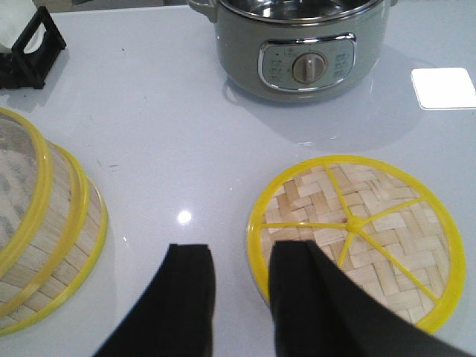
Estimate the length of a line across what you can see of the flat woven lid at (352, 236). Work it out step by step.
Real size: about 22.0 cm
Edges: (249, 218), (464, 257)
Size in the image = sqrt((464 - 249)^2 + (257 - 218)^2) = 219 px
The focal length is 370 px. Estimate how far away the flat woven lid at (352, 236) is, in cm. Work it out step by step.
Distance from the camera = focal length * real size / size in the image = 370 * 22.0 / 219 = 37.2 cm
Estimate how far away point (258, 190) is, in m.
0.459
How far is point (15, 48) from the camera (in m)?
0.554
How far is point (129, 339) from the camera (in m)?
0.072
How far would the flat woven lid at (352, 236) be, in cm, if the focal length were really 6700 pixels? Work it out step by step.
Distance from the camera = focal length * real size / size in the image = 6700 * 22.0 / 219 = 673.1 cm
